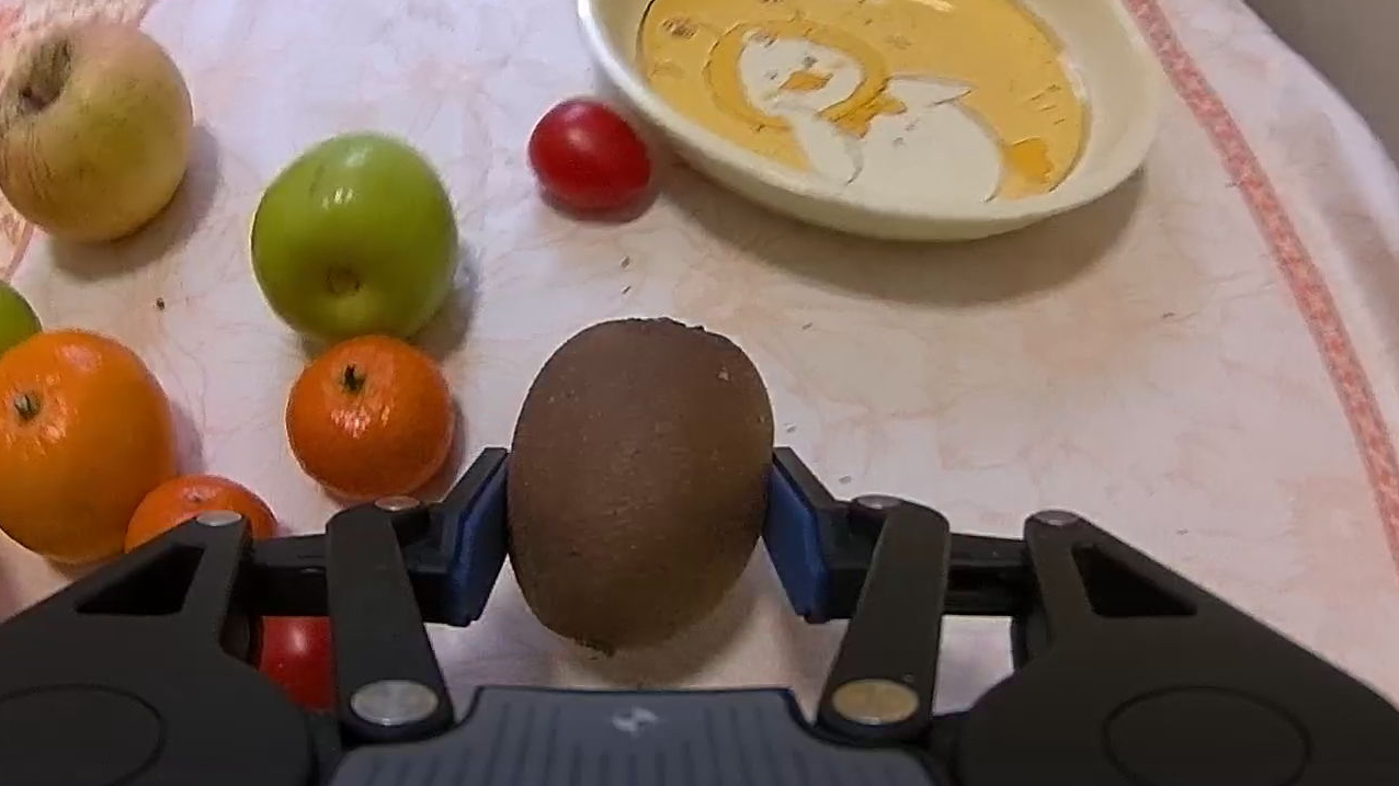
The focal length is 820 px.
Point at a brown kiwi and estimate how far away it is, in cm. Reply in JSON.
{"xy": [640, 456], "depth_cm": 11.9}
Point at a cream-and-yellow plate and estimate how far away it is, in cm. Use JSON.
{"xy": [878, 55], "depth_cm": 27.3}
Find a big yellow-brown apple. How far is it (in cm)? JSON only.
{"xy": [92, 120], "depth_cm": 19.8}
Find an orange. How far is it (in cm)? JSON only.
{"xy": [68, 436], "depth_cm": 15.0}
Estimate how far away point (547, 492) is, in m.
0.120
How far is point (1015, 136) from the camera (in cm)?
24.8
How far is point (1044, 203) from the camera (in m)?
0.195
